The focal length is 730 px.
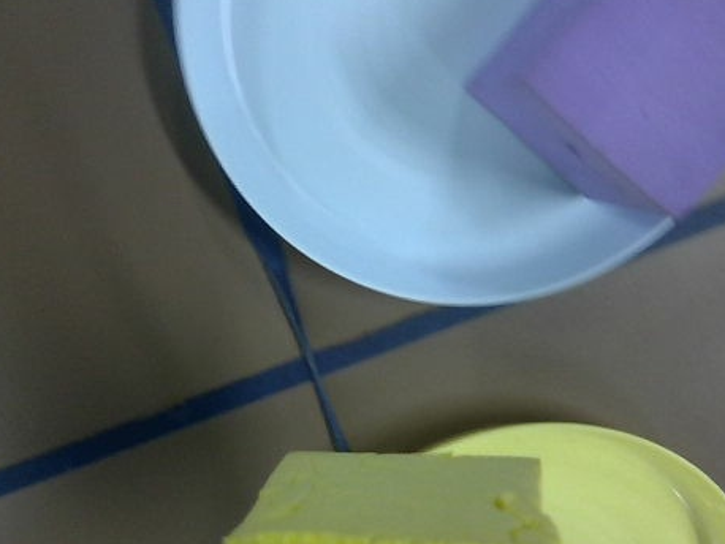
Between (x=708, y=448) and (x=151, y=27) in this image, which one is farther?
(x=708, y=448)

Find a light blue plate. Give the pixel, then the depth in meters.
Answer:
(352, 135), 0.250 meters

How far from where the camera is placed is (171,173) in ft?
0.822

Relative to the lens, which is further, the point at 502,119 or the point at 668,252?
the point at 668,252

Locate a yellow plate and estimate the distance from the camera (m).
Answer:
(651, 536), 0.290 m

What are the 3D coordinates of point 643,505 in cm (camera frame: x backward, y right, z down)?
(-28.7, 11.0, 9.2)

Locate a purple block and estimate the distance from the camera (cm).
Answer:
(651,64), 19.5 cm

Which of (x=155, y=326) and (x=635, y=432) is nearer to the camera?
(x=155, y=326)

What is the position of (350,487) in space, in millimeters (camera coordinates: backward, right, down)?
(-140, -2, 42)

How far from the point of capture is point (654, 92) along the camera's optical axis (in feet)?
0.643

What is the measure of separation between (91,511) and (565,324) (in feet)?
0.628

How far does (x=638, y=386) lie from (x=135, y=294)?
19.0 centimetres

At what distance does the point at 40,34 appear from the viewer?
23.9cm

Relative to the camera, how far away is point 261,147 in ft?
0.804

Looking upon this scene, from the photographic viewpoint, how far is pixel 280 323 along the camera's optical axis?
0.863 feet

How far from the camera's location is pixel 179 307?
0.259 meters

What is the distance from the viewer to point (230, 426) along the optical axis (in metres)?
0.268

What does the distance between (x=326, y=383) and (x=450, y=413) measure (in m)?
0.048

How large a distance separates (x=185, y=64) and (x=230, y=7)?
2.4 centimetres

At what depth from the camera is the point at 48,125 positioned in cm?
24.4
